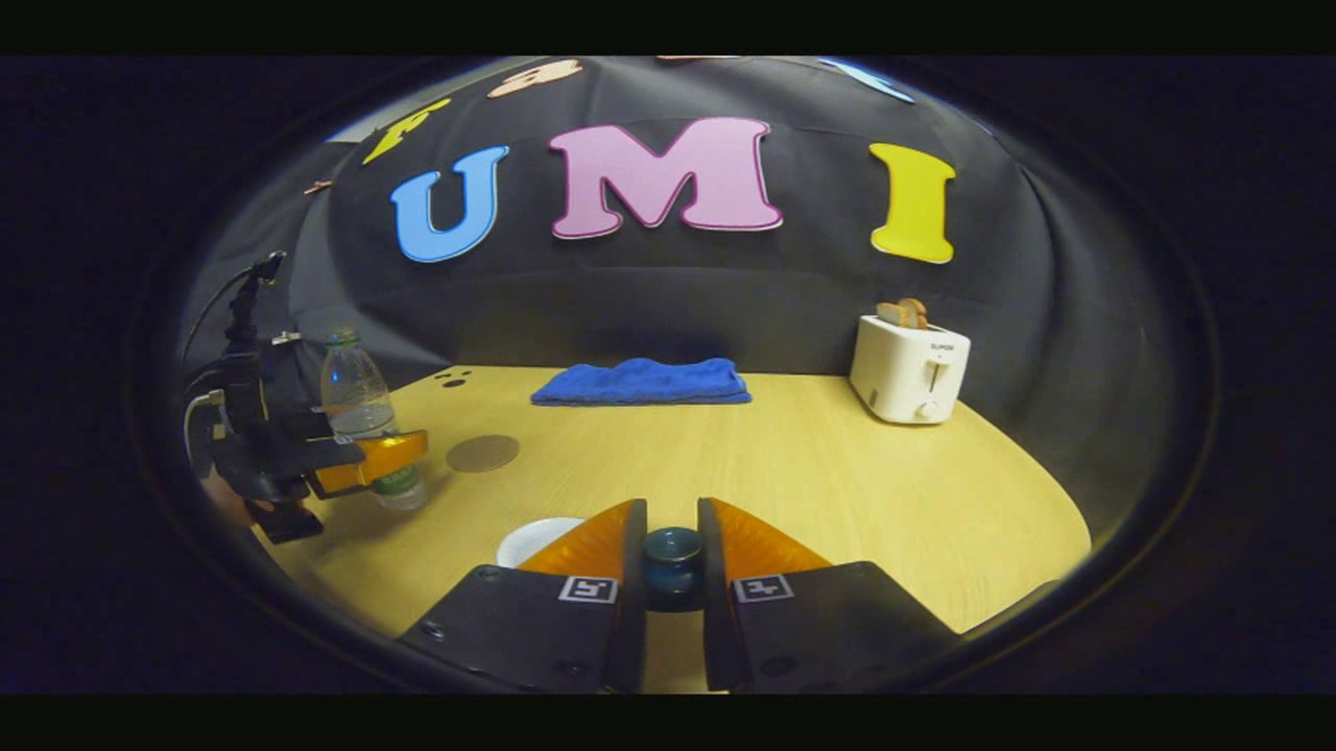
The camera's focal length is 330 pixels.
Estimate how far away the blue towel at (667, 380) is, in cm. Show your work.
True span ≈ 35.3 cm
Edge pixels: (549, 382), (741, 379)
Span in the image = √((741 - 549)² + (382 - 379)²) = 192 px
Distance from the camera = focal length · true span / span in the image = 330 · 35.3 / 192 = 60.7 cm
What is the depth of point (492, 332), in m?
0.671
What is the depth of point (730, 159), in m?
0.441
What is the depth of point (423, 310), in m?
0.658
